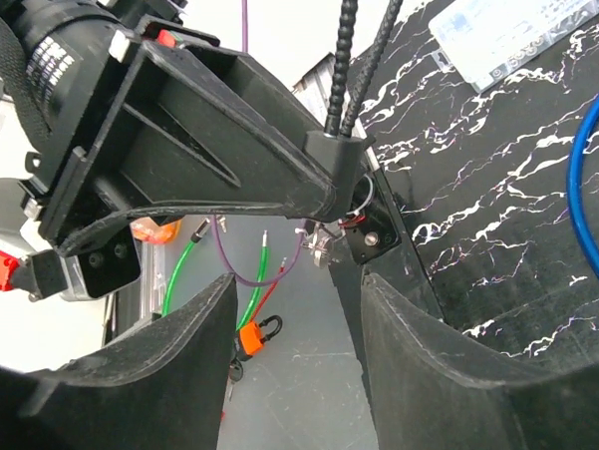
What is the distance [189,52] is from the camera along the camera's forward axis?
0.528 ft

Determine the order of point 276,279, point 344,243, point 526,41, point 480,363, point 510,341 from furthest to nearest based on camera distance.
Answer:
point 276,279
point 344,243
point 526,41
point 510,341
point 480,363

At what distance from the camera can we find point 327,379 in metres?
0.547

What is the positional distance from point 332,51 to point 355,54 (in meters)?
0.049

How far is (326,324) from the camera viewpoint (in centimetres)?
58.0

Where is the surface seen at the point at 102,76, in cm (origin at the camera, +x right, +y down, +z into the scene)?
(-7.3, -5.5, 15.9)

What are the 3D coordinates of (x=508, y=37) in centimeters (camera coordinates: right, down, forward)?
(25.6, -22.9, 52.1)

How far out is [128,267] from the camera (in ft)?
0.831

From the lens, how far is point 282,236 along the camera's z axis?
2.289ft

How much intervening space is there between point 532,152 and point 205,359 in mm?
490

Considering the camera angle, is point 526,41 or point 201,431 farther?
point 526,41

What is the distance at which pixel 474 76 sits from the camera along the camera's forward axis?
20.99 inches

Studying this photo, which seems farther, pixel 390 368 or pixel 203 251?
pixel 203 251

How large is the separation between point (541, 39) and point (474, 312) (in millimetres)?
336

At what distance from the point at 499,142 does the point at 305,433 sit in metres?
0.428

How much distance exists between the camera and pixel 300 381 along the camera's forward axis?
0.573 m

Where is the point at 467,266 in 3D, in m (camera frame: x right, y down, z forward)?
(0.189, 0.047, 0.482)

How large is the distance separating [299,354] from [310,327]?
3.9cm

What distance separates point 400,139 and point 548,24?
0.721 ft

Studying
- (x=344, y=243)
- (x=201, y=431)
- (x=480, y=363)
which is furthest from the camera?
(x=344, y=243)

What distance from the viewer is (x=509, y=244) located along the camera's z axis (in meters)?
0.460

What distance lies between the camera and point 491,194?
0.495 m

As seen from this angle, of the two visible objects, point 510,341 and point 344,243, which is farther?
point 344,243
